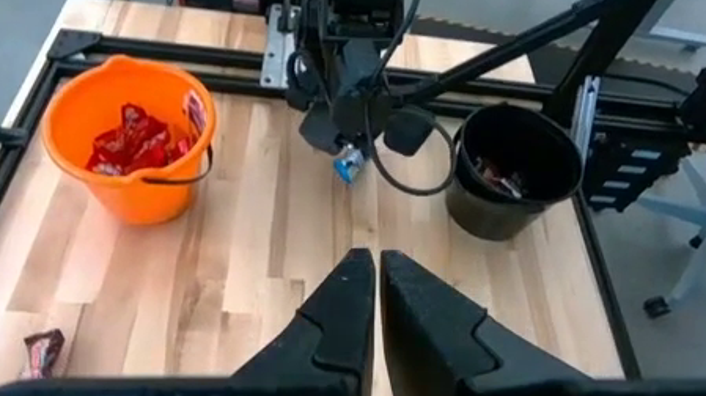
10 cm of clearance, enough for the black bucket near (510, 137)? No.
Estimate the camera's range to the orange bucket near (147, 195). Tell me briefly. Maybe 51.5 cm.
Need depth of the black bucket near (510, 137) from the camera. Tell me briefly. 65.2 cm, roughly.
